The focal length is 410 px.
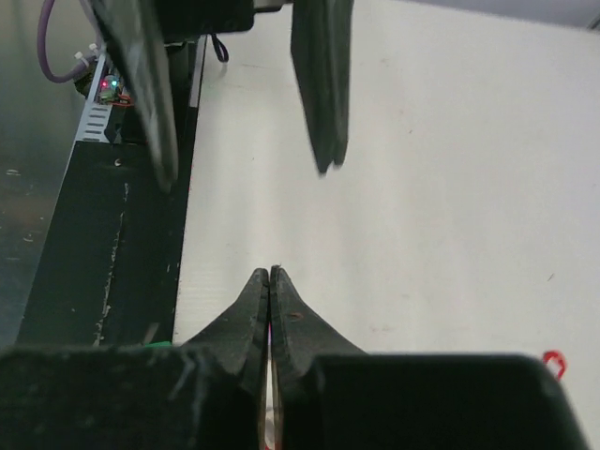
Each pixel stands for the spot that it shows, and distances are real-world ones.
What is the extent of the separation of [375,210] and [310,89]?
0.34 metres

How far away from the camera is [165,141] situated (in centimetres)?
12.4

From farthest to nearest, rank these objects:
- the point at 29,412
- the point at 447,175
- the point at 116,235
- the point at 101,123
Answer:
the point at 447,175 > the point at 101,123 > the point at 116,235 > the point at 29,412

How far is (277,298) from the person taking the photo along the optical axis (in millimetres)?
110

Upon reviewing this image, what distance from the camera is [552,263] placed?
1.557 ft

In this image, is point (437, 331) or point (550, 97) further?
point (550, 97)

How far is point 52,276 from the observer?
13.79 inches

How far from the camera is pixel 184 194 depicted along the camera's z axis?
417 mm

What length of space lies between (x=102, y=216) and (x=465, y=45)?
588 mm

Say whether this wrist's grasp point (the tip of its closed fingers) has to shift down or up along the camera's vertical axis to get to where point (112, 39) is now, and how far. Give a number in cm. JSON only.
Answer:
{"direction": "up", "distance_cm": 7.3}

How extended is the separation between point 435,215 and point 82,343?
384 millimetres

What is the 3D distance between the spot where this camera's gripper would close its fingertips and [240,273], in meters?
0.25

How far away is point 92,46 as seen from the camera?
1.581 feet

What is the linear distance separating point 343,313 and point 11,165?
1.202 ft

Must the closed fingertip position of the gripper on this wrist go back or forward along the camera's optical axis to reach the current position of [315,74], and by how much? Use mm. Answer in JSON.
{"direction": "back", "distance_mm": 23}

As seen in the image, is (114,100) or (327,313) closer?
(327,313)

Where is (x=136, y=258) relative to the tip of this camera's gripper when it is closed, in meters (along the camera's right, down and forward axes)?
(-0.145, 0.013, 0.226)

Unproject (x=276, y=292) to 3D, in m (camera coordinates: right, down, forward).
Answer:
(-0.007, 0.019, 0.115)

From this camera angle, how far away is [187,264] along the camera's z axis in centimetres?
38.2

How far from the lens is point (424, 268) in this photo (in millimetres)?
435

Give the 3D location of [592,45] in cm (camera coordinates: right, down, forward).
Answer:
(50.0, -30.7, 72.3)

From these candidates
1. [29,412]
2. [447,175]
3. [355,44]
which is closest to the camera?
[29,412]

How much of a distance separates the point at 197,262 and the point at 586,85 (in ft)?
2.17

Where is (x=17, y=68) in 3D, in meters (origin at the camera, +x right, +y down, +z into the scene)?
(-0.332, -0.184, 0.452)

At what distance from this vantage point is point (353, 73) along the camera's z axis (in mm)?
563

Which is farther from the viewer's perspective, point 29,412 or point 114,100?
point 114,100

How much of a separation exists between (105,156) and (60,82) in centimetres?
12.1
